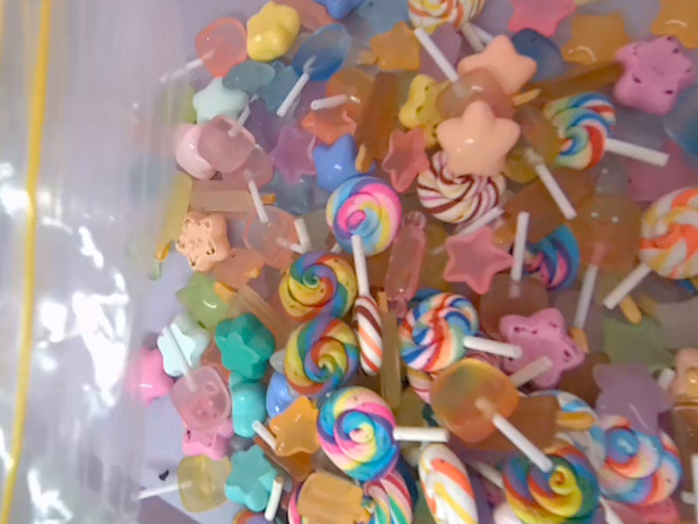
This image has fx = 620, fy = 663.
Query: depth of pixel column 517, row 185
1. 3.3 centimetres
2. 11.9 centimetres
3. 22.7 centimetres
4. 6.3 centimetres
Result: 3. 22.7 centimetres
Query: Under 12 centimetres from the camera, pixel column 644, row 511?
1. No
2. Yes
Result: 1. No
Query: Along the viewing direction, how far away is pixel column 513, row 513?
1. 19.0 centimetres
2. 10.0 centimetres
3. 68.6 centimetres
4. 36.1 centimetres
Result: 1. 19.0 centimetres
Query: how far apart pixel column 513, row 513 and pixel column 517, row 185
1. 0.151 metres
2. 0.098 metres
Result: 2. 0.098 metres
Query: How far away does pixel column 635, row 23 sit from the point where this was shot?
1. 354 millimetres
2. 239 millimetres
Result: 2. 239 millimetres
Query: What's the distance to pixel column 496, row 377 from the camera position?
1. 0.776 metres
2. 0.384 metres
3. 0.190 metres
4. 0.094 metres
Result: 3. 0.190 metres
